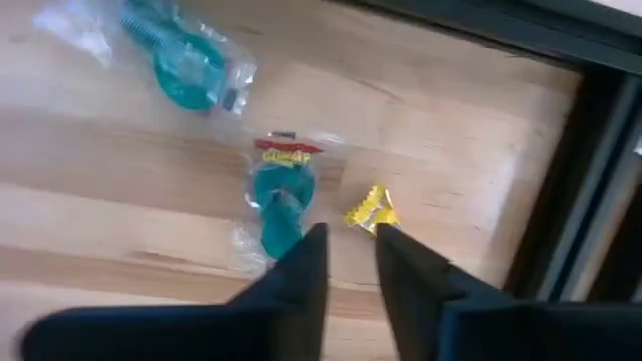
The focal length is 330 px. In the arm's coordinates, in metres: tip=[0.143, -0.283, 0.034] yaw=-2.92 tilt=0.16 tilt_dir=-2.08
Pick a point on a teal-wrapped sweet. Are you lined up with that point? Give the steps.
Teal-wrapped sweet: pixel (278, 199)
Spot straight below the gripper: (341, 200)
Offset right in the image ≈ -0.028 m
Offset up in the image ≈ 0.008 m
Image right, in the arm's axes = (cos(yaw), sin(yaw)) = (cos(-2.92), sin(-2.92)) = (-0.976, -0.220)
Image up, in the arm's axes = (-sin(yaw), cos(yaw)) = (0.220, -0.976)
Move = offset right × image right + offset up × image up = -0.028 × (-0.976, -0.220) + 0.008 × (0.220, -0.976) = (0.029, -0.002) m
Goal = tip + move = (0.143, -0.283) + (0.029, -0.002) = (0.172, -0.285) m
Distance to move = √(0.029² + (-0.002)²) = 0.029 m
Lined up (within 0.02 m)? 0.029 ≥ 0.02, so no
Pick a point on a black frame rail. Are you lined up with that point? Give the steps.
Black frame rail: pixel (562, 191)
Spot straight below the gripper: (341, 200)
Offset right in the image ≈ 0.105 m
Offset up in the image ≈ 0.003 m
Image right, in the arm's axes = (cos(yaw), sin(yaw)) = (cos(-2.92), sin(-2.92)) = (-0.976, -0.220)
Image up, in the arm's axes = (-sin(yaw), cos(yaw)) = (0.220, -0.976)
Move = offset right × image right + offset up × image up = 0.105 × (-0.976, -0.220) + 0.003 × (0.220, -0.976) = (-0.102, -0.026) m
Goal = tip + move = (0.143, -0.283) + (-0.102, -0.026) = (0.041, -0.309) m
Distance to move = √((-0.102)² + (-0.026)²) = 0.105 m
Lined up (within 0.02 m)? 0.105 ≥ 0.02, so no
